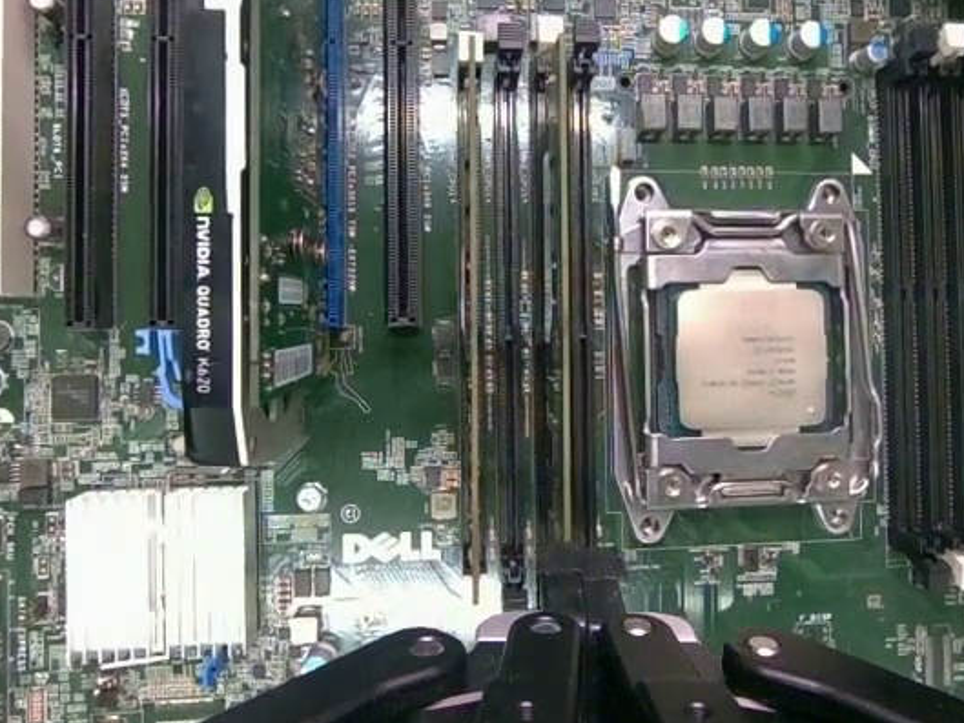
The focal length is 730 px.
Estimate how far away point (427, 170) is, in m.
0.201
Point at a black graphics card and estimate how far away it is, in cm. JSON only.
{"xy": [215, 255], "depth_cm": 12.7}
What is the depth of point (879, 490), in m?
0.211
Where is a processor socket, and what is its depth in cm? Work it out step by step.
Location: (751, 356)
Edges: (609, 356), (871, 348)
Size in the image = √((871 − 609)² + (356 − 348)²) = 262 px
Real size ≈ 7.6 cm
Distance = focal length × real size / size in the image = 730 × 7.6 / 262 = 21.2 cm
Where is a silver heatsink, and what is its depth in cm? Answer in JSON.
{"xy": [152, 574], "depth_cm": 18.1}
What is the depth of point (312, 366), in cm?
16.9
